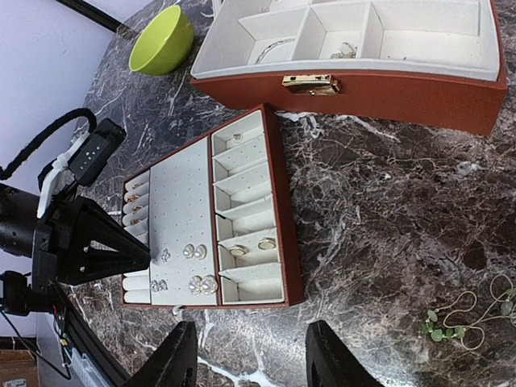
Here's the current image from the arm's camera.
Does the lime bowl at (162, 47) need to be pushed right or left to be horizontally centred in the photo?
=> Right.
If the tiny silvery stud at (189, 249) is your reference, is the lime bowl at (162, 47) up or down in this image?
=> Up.
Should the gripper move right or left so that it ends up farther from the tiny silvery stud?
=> Right.
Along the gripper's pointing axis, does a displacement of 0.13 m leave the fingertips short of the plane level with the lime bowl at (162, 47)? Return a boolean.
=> True
